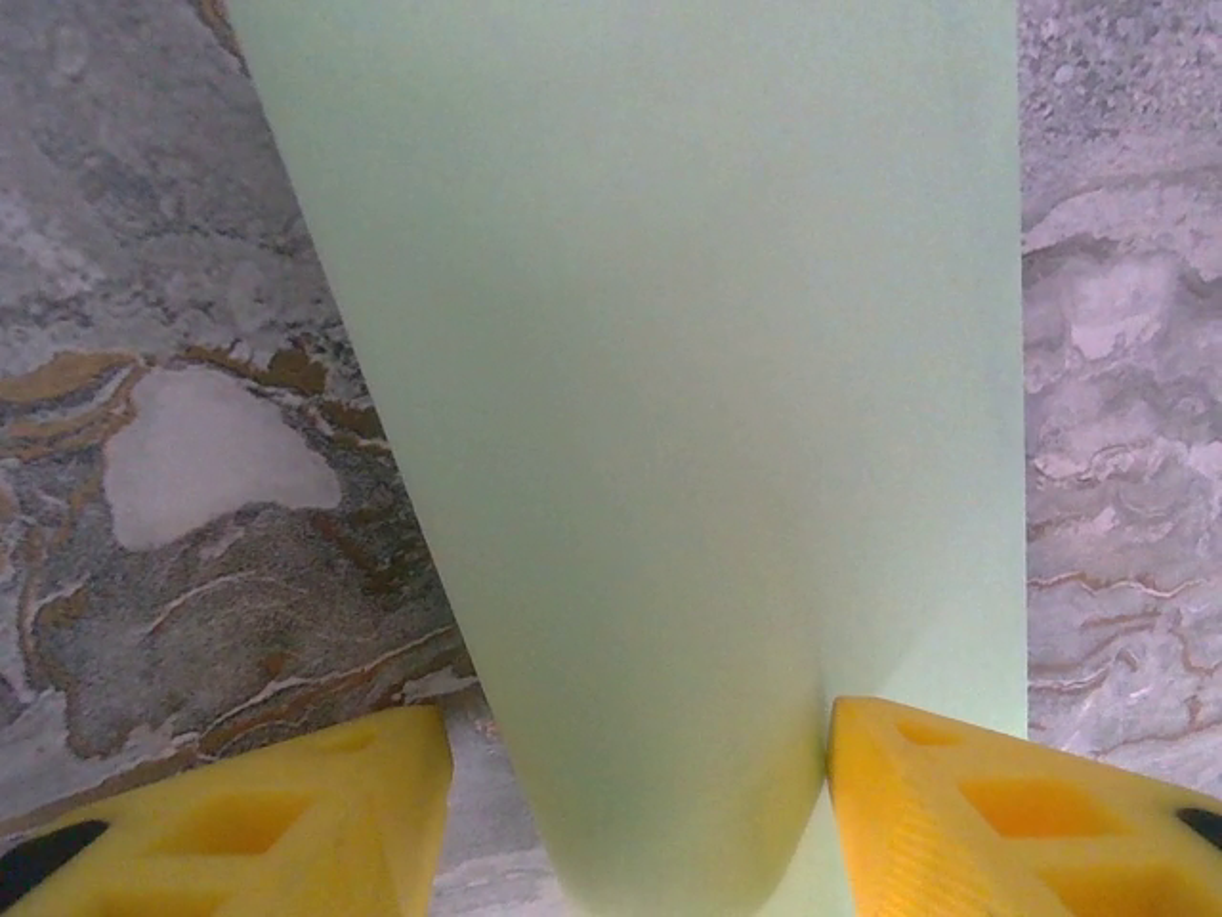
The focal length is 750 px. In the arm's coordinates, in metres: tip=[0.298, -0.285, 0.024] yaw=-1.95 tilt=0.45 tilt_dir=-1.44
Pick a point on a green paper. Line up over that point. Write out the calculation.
Green paper: pixel (673, 262)
Where the gripper would land: (617, 722)
Offset right in the picture ≈ 0.007 m
Offset up in the picture ≈ 0.058 m
Picture right, in the arm's axes = (cos(yaw), sin(yaw)) = (cos(-1.95), sin(-1.95)) = (-0.370, -0.929)
Picture up, in the arm's axes = (-sin(yaw), cos(yaw)) = (0.929, -0.370)
Move = offset right × picture right + offset up × picture up = 0.007 × (-0.370, -0.929) + 0.058 × (0.929, -0.370) = (0.051, -0.028) m
New position = tip + move = (0.298, -0.285) + (0.051, -0.028) = (0.349, -0.313) m
Distance to move = √(0.051² + (-0.028)²) = 0.058 m
Lined up already (within 0.02 m)? 0.058 ≥ 0.02, so no
